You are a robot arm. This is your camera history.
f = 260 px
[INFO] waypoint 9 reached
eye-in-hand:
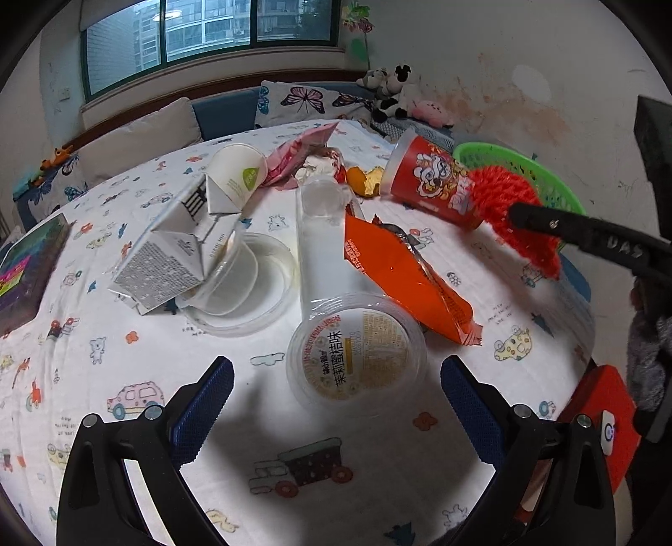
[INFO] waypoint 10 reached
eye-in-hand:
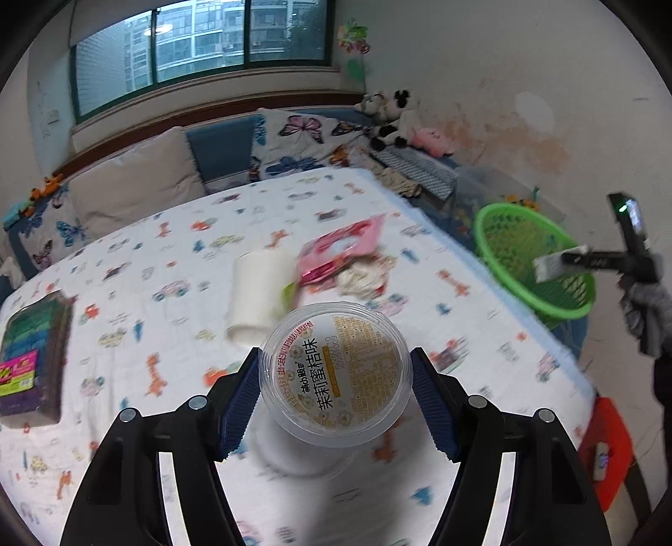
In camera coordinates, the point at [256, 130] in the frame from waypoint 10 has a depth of 98.5 cm.
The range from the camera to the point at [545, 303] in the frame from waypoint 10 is 26.9 cm.
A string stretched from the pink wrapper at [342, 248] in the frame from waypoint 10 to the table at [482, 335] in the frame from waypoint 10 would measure 19.1 cm.
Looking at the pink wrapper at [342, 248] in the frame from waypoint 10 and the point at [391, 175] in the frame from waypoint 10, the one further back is the point at [391, 175] in the frame from waypoint 10.
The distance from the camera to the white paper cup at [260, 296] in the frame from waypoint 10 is 22.2 cm.
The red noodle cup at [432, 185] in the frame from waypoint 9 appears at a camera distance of 23.3 cm.
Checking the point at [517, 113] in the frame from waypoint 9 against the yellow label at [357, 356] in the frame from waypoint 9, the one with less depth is the yellow label at [357, 356] in the frame from waypoint 9.
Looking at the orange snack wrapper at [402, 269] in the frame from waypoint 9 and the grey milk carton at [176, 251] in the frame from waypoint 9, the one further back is the orange snack wrapper.
